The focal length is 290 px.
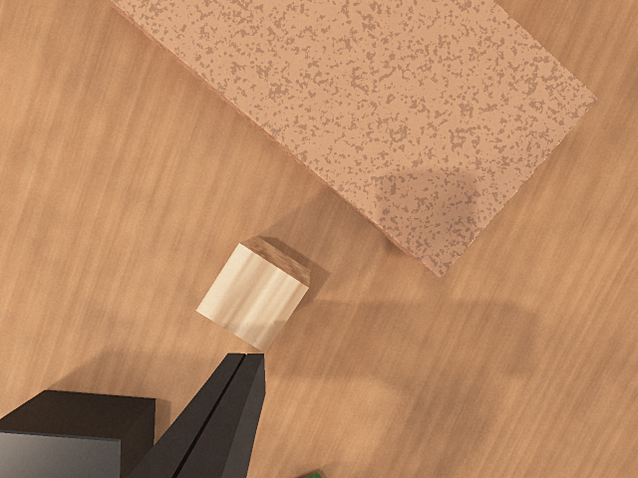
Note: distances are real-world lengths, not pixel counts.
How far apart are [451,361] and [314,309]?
3.51 inches

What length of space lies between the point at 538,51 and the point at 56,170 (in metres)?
0.257

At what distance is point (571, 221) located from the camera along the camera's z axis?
16.6 cm

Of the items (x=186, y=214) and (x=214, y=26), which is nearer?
(x=214, y=26)

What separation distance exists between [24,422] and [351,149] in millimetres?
217

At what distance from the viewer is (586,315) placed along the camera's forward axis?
0.563 feet

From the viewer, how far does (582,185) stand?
0.164 meters

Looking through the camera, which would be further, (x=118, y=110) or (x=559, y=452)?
(x=559, y=452)

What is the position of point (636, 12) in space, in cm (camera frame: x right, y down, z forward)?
(17.2, -12.3, 15.5)

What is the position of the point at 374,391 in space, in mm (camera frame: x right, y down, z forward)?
(34, 94, 176)

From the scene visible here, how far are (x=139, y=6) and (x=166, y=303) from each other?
0.150 meters

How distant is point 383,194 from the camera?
140 mm

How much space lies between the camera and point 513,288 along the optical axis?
17.0 centimetres

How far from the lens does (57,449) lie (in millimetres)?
143

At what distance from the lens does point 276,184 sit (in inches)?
6.42

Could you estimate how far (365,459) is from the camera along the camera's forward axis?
18.0 cm

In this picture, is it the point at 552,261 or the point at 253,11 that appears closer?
the point at 253,11
